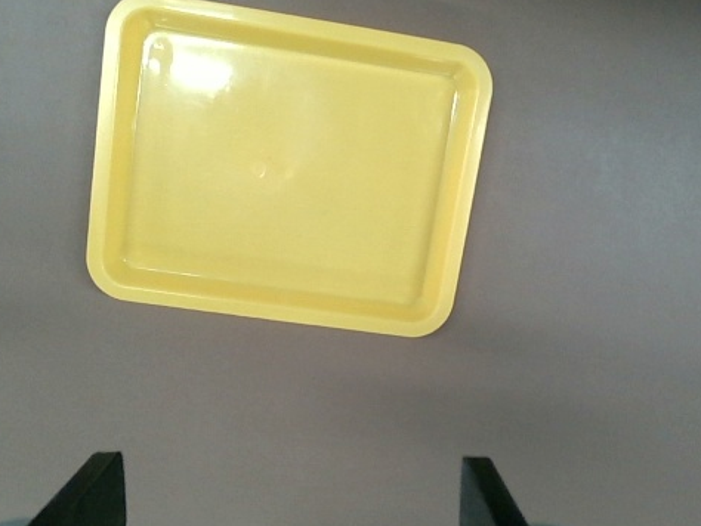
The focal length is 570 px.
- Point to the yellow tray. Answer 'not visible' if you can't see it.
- (287, 161)
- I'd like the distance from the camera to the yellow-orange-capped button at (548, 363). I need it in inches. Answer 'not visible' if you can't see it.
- not visible
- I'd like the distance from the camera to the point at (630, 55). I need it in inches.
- 21.2 inches
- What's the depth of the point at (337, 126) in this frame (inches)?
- 20.7 inches
